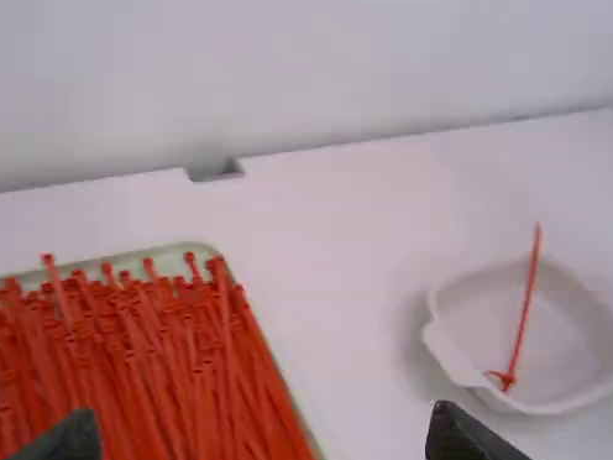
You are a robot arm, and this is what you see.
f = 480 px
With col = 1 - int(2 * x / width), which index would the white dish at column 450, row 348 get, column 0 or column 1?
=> column 0
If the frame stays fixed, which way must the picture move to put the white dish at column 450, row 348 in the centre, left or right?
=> left
